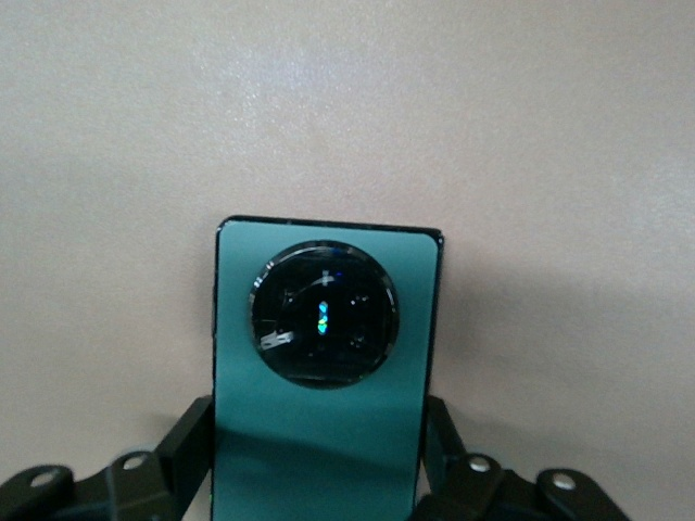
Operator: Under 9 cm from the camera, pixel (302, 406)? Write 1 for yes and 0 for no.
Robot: 0
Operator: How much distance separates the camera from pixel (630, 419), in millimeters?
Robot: 146
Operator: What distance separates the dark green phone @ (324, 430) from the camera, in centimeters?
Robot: 13.8
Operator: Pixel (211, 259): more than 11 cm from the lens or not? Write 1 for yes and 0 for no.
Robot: 1
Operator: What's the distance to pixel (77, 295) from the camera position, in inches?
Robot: 5.8
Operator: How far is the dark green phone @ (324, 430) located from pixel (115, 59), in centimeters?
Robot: 14.0
